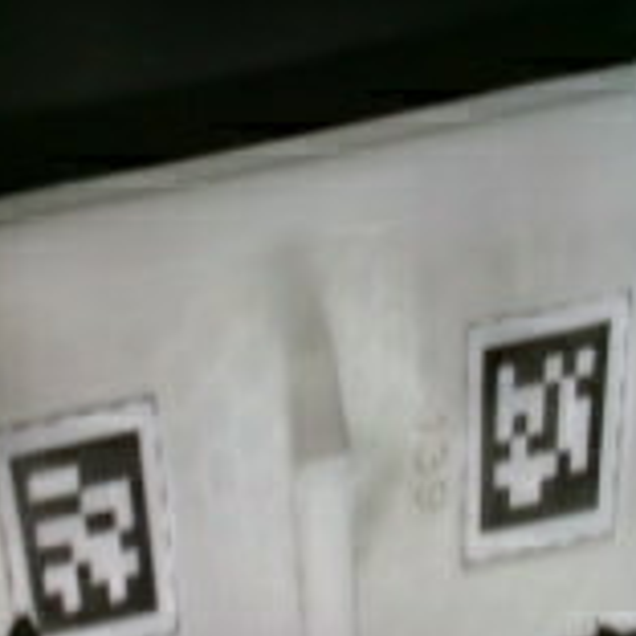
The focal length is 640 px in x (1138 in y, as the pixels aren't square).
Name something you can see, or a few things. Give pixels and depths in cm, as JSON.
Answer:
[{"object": "narrow raised ridge", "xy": [324, 589], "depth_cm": 8.7}, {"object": "cabinet", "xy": [267, 324], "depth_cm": 9.7}]

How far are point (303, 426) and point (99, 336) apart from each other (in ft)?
0.105

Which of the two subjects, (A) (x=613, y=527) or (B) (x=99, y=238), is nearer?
(B) (x=99, y=238)

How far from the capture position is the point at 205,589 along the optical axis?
0.106 metres

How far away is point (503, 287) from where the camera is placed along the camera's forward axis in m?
0.101

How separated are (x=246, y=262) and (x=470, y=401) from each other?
38 mm

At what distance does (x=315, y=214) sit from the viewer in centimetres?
9.5

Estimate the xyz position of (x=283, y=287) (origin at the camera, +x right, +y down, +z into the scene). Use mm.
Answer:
(-5, -3, 96)

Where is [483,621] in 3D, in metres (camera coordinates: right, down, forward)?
(0.029, 0.030, 0.114)

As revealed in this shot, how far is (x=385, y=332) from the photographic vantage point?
0.328 feet

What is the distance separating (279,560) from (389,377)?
0.083ft

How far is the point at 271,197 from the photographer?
94mm

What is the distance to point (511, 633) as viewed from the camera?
115mm

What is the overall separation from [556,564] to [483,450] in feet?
0.064

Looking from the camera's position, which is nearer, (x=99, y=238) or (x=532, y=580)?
(x=99, y=238)

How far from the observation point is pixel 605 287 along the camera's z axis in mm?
103

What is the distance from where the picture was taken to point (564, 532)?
0.112 meters
